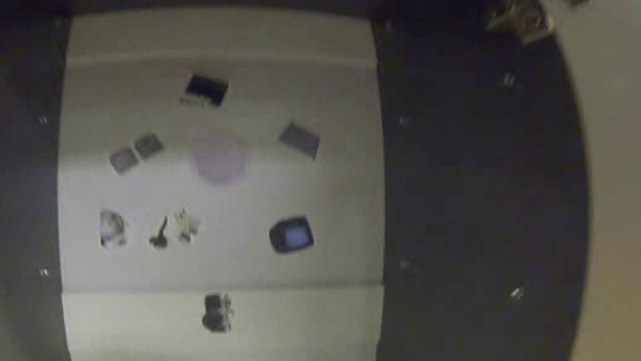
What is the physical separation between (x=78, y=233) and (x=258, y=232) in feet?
0.609

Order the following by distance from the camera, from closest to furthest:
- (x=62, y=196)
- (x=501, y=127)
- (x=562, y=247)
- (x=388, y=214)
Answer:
(x=562, y=247)
(x=501, y=127)
(x=62, y=196)
(x=388, y=214)

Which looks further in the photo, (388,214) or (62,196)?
(388,214)

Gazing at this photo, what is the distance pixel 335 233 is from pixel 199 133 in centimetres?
18.8

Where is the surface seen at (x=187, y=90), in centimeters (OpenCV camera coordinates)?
(-13.5, -11.7, 41.2)

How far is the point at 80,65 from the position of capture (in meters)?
0.379

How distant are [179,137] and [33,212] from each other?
0.171 meters

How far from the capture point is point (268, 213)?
0.414 m

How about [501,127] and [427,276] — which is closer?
[501,127]

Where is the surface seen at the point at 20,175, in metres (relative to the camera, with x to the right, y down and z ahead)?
(-0.236, -0.020, 0.263)

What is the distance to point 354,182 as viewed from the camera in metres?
0.446

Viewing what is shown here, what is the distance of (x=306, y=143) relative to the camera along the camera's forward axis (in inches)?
17.35

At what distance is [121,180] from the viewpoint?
14.75 inches

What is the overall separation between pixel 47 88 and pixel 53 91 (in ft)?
0.058

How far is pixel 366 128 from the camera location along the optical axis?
460 millimetres

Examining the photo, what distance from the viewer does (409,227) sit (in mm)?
393

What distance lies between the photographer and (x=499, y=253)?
0.864 feet

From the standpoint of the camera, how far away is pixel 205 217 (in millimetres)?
394

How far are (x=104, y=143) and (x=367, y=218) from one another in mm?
295

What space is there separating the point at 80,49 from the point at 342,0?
0.289 metres

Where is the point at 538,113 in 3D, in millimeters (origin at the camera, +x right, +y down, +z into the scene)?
(140, -58, 231)

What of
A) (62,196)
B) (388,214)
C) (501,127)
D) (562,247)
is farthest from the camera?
(388,214)
